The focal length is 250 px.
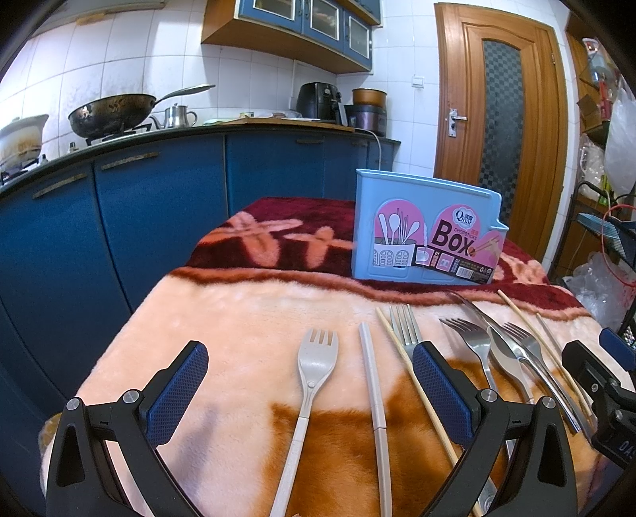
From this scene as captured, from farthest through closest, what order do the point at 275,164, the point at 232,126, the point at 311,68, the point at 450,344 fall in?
the point at 311,68, the point at 275,164, the point at 232,126, the point at 450,344

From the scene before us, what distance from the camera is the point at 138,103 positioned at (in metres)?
0.452

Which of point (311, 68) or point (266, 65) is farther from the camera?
point (311, 68)

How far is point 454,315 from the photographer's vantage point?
0.644 feet

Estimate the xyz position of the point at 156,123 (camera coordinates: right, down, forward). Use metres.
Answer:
(-0.649, -0.617, 0.721)

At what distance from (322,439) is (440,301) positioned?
169mm

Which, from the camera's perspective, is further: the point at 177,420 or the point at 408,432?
the point at 408,432

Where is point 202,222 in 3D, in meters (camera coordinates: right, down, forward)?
(-0.320, -0.143, 0.649)

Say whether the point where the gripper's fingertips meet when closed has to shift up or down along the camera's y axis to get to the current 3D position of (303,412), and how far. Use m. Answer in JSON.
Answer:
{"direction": "down", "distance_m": 0.043}

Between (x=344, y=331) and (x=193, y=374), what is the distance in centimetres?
11.8

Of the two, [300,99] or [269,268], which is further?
[300,99]

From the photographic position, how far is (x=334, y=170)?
40.75 inches

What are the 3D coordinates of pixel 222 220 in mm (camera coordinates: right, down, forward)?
(-275, -156, 700)

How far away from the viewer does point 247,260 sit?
280 millimetres

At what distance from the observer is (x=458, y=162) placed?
3.748 ft

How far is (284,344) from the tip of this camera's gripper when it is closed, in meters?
0.047

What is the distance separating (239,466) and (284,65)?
1.676 metres

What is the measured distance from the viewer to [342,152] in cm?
103.2

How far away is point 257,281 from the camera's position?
238mm

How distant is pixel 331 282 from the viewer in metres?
0.240

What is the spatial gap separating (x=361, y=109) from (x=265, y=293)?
4.797ft

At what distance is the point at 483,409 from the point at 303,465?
8.9 cm

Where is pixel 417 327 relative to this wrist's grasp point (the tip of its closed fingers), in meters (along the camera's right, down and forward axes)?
(0.085, 0.010, 0.052)

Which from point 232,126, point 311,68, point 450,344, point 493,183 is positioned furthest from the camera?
point 311,68

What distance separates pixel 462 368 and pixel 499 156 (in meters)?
1.468

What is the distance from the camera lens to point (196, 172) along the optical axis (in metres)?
0.572

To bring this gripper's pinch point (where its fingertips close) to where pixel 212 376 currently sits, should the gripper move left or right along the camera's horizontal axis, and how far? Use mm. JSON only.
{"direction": "left", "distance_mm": 65}
